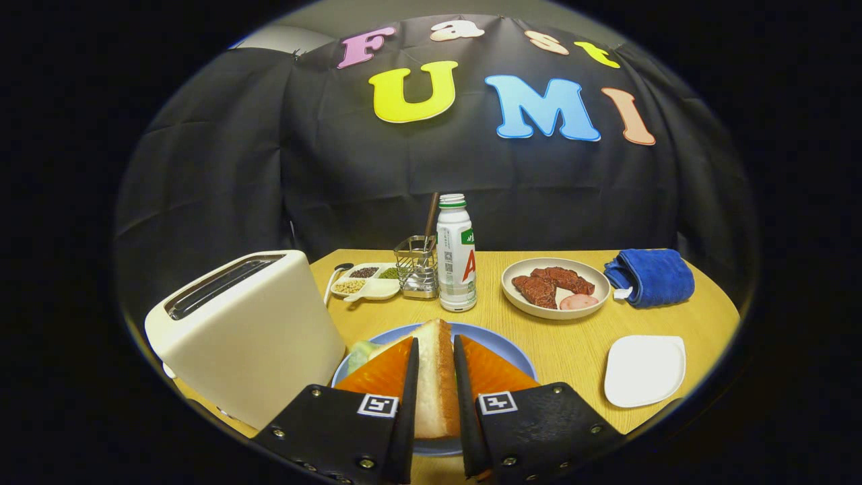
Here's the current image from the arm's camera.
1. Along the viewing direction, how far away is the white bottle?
~31.4 centimetres
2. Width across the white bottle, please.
~5.4 centimetres
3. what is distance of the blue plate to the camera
~21.8 centimetres
